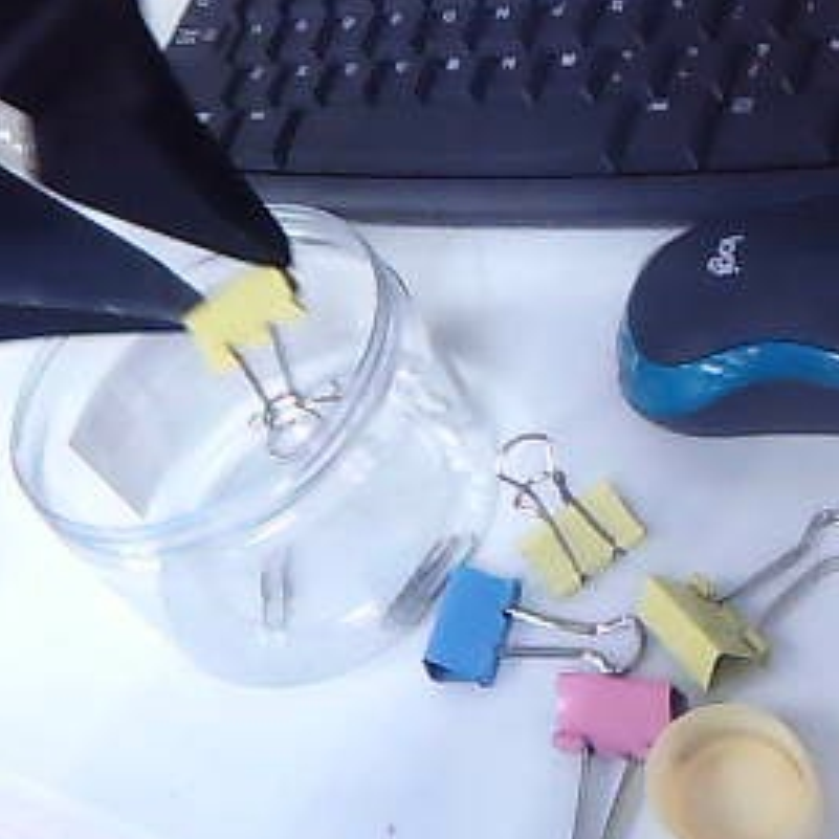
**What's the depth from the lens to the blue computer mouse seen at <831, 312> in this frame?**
Its depth is about 30.4 cm.

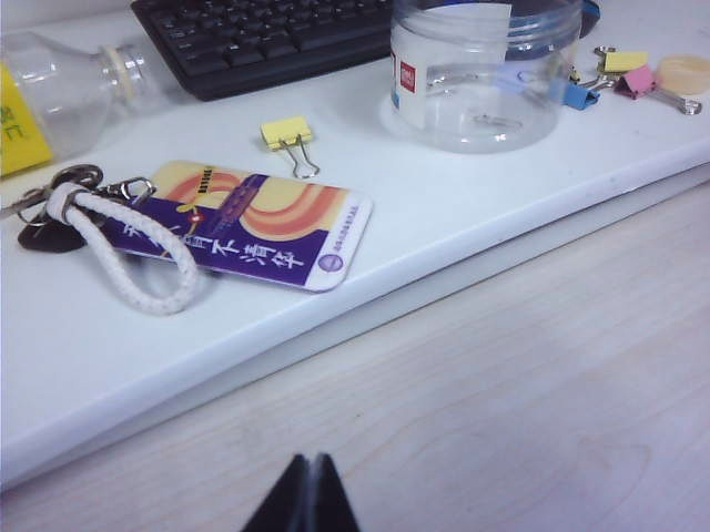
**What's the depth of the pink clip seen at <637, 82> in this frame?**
Its depth is about 31.0 cm.

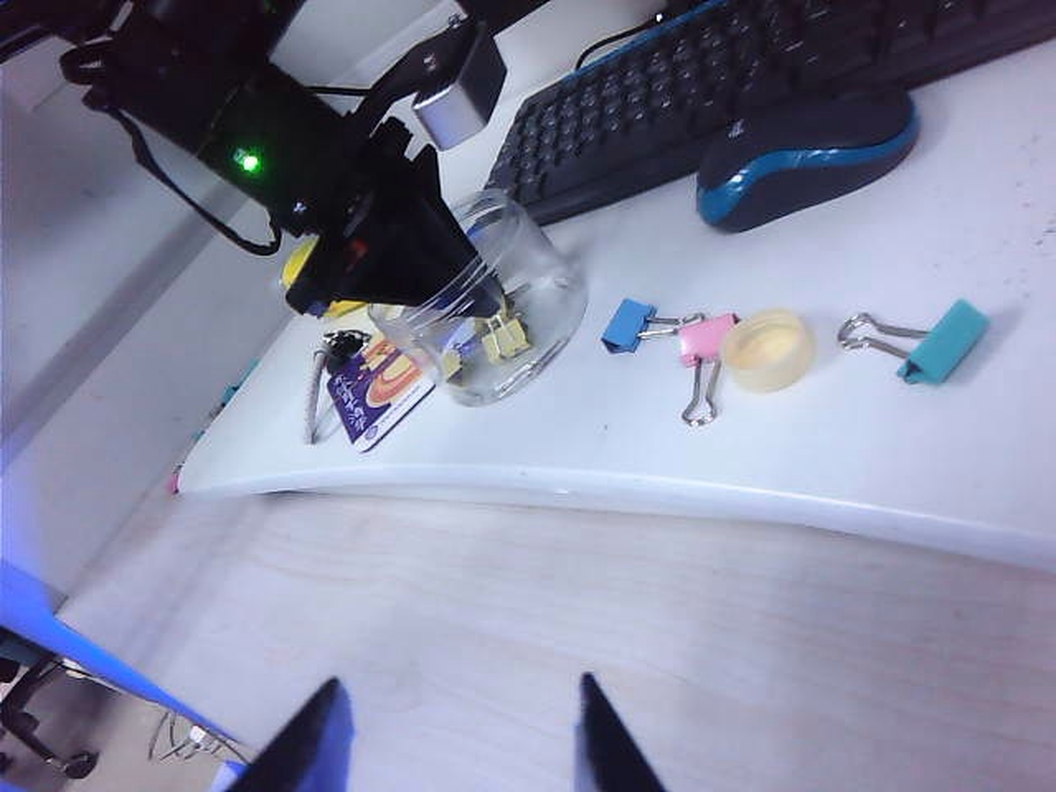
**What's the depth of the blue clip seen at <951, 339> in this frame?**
Its depth is about 22.9 cm.

